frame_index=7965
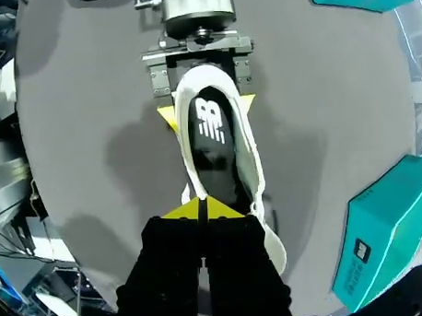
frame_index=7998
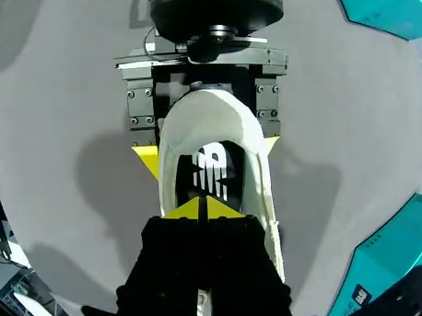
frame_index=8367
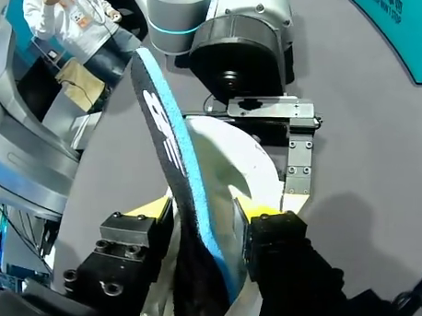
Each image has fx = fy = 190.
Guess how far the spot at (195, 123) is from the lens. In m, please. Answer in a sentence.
Seen from the camera, the spot at (195, 123) lies at a depth of 0.105 m.
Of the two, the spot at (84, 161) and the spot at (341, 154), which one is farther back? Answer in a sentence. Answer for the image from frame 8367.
Looking at the spot at (84, 161) and the spot at (341, 154), the one further back is the spot at (84, 161).
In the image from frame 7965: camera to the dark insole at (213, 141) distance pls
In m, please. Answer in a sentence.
Along the camera's viewing axis, the dark insole at (213, 141) is 0.244 m out.
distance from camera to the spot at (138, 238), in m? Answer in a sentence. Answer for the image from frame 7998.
Seen from the camera, the spot at (138, 238) lies at a depth of 0.213 m.
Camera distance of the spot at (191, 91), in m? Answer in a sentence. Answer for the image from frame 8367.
The camera depth at the spot at (191, 91) is 0.308 m.
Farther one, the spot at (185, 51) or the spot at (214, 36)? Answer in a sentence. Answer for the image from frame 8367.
Comparing the spot at (185, 51) with the spot at (214, 36), the object at greater depth is the spot at (185, 51).
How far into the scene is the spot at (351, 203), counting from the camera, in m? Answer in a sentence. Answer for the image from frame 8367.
The distance between the lens and the spot at (351, 203) is 0.154 m.
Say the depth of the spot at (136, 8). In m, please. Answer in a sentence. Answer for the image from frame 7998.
The camera is separated from the spot at (136, 8) by 0.162 m.
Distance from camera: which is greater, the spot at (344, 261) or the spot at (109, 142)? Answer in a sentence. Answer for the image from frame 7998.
Of the spot at (344, 261) and the spot at (109, 142), the camera is farther from the spot at (344, 261).
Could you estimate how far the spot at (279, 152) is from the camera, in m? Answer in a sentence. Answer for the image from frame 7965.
The camera sees the spot at (279, 152) at a depth of 0.301 m.
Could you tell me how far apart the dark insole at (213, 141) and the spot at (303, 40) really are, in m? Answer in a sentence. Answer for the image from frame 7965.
Measured point to point, the dark insole at (213, 141) and the spot at (303, 40) are 0.236 m apart.
